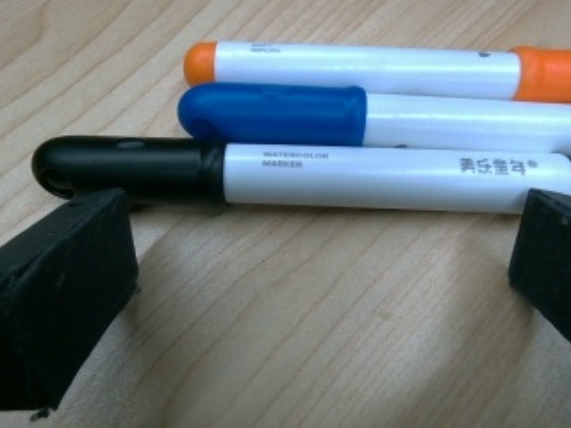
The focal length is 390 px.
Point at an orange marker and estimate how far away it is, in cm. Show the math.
Location: (434, 72)
Endpoints: (427, 95), (429, 50)
Span in pixels = √((429 − 427)² + (95 − 50)²) = 45 px
True span ≈ 1.2 cm
Depth = focal length × true span / span in pixels = 390 × 1.2 / 45 = 10.4 cm
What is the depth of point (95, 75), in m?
0.118
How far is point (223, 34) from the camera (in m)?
0.125
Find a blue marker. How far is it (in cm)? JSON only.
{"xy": [414, 122], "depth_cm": 9.6}
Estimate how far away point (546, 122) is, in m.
0.096
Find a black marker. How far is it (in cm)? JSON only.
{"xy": [318, 175], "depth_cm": 8.9}
